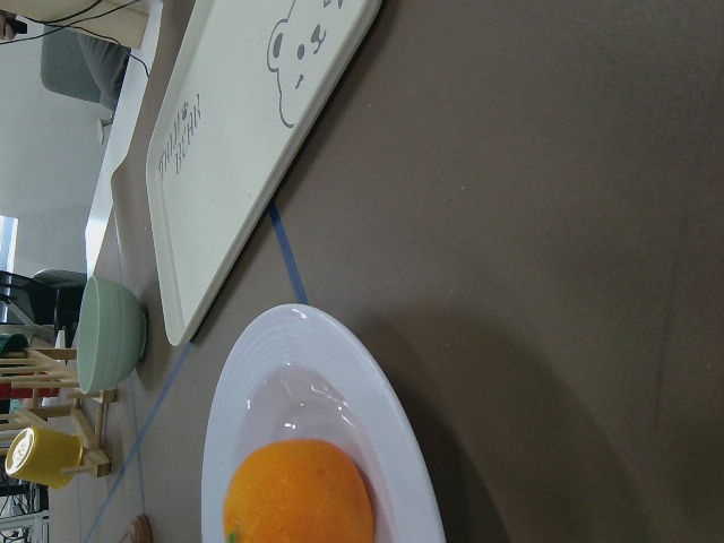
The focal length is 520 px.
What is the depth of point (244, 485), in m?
0.232
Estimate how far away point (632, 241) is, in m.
0.159
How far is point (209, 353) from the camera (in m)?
0.439
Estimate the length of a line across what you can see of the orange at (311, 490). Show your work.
Real span ≈ 6.4 cm
Edge pixels: (227, 490), (365, 490)
Apparent span = 365 − 227 = 138 px
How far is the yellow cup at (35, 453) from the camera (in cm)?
68.8
